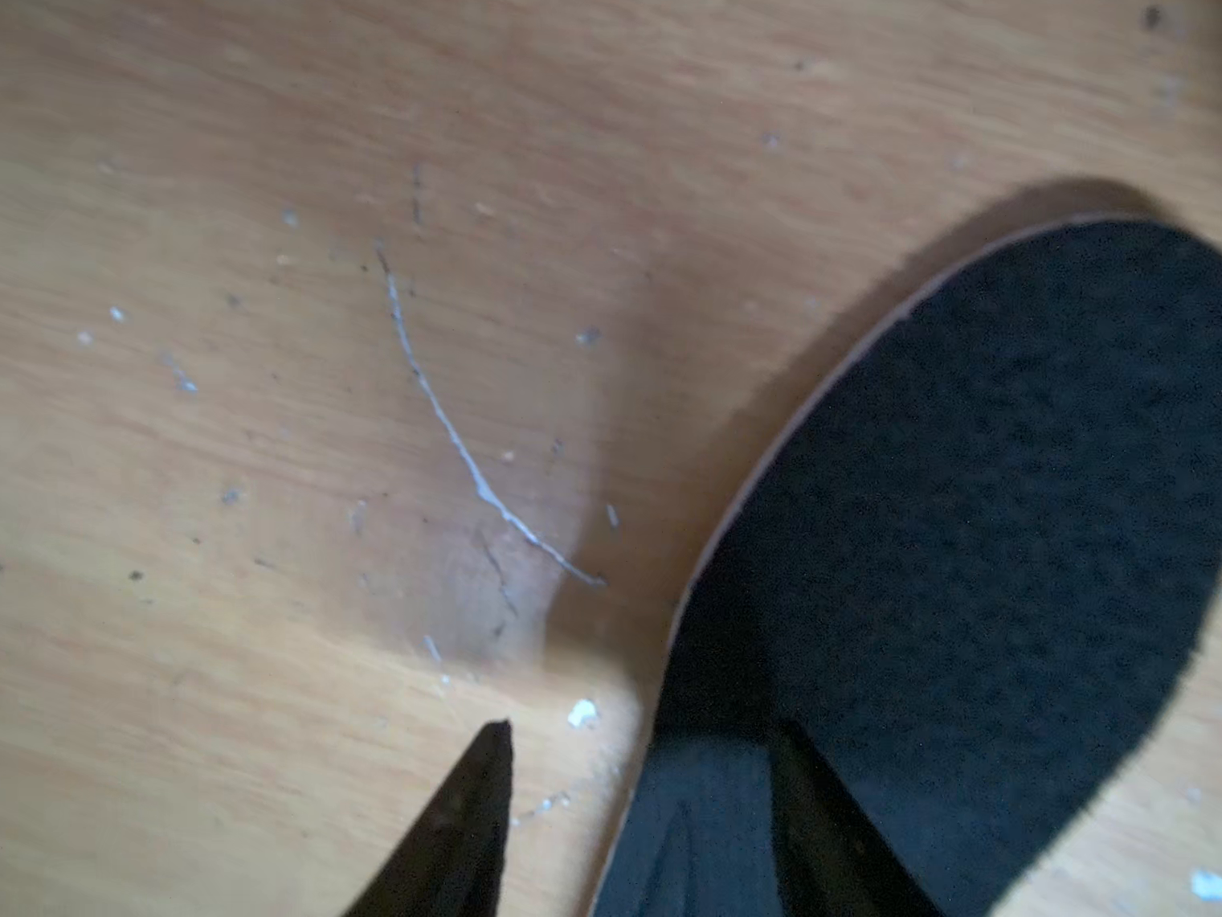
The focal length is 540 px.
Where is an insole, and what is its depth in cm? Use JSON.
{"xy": [955, 590], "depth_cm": 9.1}
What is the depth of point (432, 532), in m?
0.104
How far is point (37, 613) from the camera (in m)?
0.118
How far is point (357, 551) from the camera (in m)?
0.107
